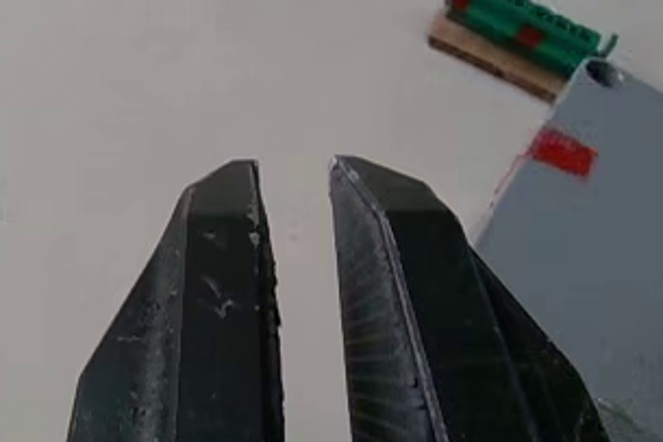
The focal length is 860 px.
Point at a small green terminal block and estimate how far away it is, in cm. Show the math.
Location: (516, 22)
Edge pixels: (517, 53), (538, 5)
Span in pixels = √((538 − 517)² + (53 − 5)²) = 52 px
True span ≈ 1.6 cm
Distance from the camera = focal length × true span / span in pixels = 860 × 1.6 / 52 = 26.5 cm
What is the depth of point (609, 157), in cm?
16.3
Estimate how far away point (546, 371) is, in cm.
6.8
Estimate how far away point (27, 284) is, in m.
0.19
